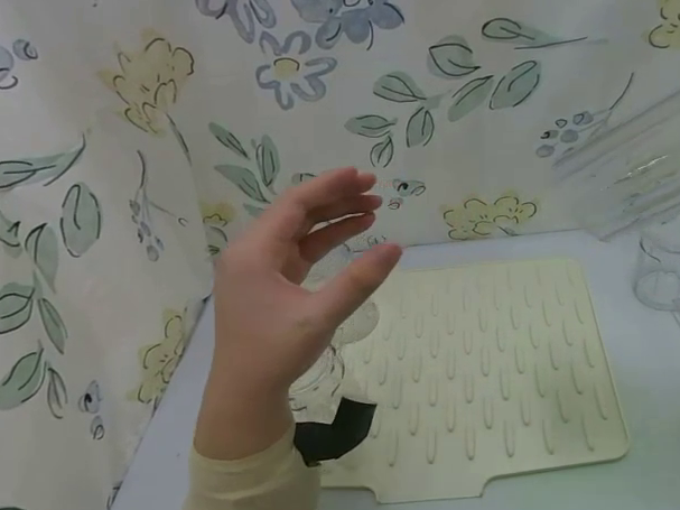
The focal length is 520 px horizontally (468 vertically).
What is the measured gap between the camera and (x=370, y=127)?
62.0cm

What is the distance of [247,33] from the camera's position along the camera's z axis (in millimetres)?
555

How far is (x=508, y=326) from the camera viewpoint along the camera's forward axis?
62.1 centimetres

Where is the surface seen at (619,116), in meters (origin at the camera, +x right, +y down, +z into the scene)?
(0.309, -0.173, 0.527)

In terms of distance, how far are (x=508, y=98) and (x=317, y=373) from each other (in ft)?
1.241

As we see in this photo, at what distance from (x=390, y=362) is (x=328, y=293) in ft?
1.185

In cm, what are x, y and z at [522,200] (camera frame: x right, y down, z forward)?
(24.2, -8.1, 66.8)

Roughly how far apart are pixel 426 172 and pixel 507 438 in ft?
1.178

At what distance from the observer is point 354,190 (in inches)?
14.58

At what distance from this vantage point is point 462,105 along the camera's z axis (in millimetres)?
568

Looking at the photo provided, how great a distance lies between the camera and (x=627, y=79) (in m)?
0.501

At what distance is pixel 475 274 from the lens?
27.69 inches

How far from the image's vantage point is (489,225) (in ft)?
2.384

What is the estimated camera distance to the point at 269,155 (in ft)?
2.182

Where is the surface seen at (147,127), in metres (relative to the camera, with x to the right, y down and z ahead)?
(-0.195, -0.150, 0.618)

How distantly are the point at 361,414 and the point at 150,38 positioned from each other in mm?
426

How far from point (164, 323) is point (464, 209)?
399mm
